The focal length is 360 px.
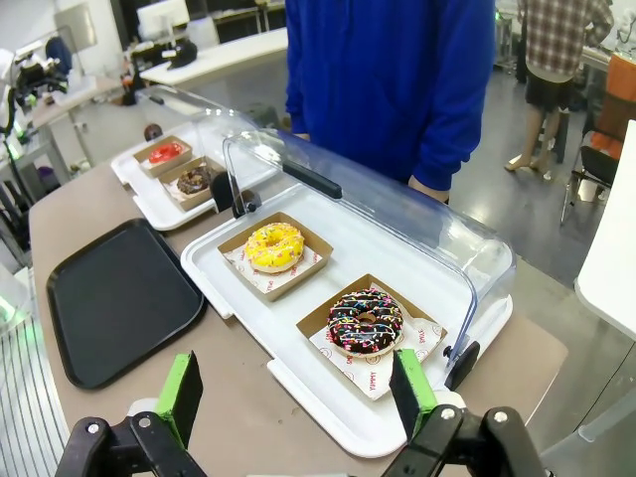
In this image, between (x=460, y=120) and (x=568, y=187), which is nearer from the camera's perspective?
(x=460, y=120)

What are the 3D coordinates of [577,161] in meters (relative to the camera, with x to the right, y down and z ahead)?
(1.703, -0.554, 1.876)

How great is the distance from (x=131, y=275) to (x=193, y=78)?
1.343m

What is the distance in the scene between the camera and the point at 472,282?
11.31 inches

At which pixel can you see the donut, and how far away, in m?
(273, 246), 0.549 m

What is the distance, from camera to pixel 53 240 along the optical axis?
2.266 feet

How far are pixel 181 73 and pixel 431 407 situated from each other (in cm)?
194.1

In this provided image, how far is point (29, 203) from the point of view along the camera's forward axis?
1577mm

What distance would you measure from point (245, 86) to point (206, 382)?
2615 millimetres

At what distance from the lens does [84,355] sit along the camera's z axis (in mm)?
464

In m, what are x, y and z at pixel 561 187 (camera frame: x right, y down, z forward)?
(1.644, -0.395, 2.011)

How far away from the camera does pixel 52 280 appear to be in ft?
1.924

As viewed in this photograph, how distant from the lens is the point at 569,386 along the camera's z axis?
3.493 ft

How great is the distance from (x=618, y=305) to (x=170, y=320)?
71.1 centimetres

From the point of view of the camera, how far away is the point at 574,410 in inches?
38.91

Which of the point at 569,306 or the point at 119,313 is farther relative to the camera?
the point at 569,306

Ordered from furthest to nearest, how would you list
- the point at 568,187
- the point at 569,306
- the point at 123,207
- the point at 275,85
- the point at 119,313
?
the point at 275,85 → the point at 568,187 → the point at 569,306 → the point at 123,207 → the point at 119,313

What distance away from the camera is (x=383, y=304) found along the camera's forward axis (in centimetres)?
44.0
